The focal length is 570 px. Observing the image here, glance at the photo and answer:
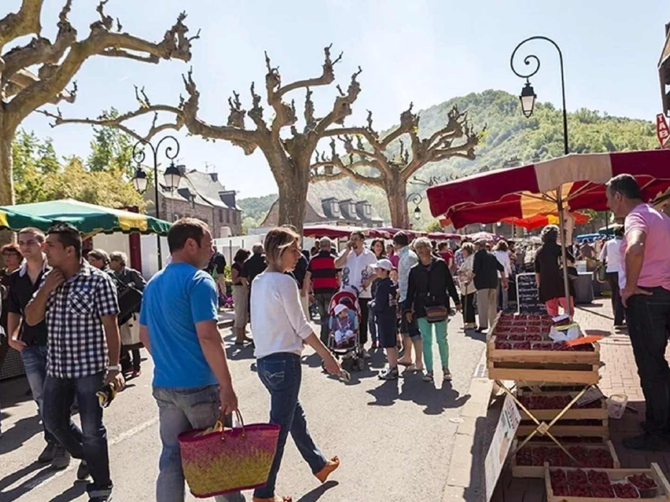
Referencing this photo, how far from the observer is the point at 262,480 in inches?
114

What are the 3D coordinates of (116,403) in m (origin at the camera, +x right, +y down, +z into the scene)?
(-2.57, 1.80, 6.73)

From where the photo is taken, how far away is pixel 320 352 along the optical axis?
3.61 metres

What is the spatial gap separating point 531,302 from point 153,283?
941cm

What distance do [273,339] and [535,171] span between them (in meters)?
2.58

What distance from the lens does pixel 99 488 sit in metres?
3.82

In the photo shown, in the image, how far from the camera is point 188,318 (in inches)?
116

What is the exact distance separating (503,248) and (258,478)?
1054 cm

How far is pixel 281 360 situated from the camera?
3668 mm

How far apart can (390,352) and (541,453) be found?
11.4 ft

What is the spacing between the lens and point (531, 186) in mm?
4646

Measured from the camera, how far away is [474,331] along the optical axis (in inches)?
447

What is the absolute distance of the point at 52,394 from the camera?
12.5ft

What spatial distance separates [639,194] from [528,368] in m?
1.53

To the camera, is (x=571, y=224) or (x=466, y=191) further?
(x=571, y=224)

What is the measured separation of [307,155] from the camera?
1910 cm

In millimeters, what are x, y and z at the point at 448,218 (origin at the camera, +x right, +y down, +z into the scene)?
(1230, -355, 6141)

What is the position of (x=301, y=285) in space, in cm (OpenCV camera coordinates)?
(-57, 60, 973)

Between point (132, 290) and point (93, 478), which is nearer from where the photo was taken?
point (93, 478)

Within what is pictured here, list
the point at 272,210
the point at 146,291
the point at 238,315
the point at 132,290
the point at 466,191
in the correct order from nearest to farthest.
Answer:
the point at 146,291, the point at 466,191, the point at 132,290, the point at 238,315, the point at 272,210

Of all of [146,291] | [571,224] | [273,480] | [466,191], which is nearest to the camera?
[146,291]

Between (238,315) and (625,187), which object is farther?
(238,315)

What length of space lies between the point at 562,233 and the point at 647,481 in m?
3.72
